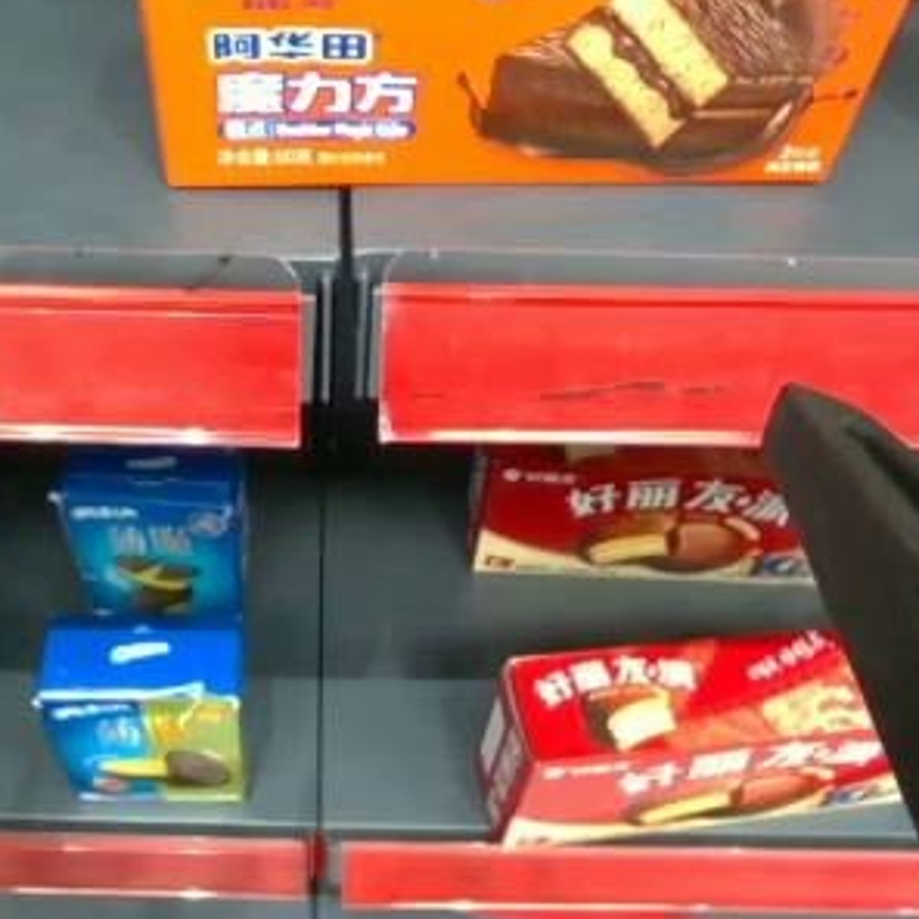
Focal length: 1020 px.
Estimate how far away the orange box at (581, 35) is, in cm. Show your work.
Physical size ≈ 17.0 cm
Endpoints: (147, 35), (889, 35)
Apparent size = 889 - 147 = 742 px
Distance from the camera = focal length * physical size / apparent size = 1020 * 17.0 / 742 = 23.4 cm
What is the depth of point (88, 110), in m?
0.29
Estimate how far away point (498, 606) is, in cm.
61.3
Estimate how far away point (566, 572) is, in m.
0.63
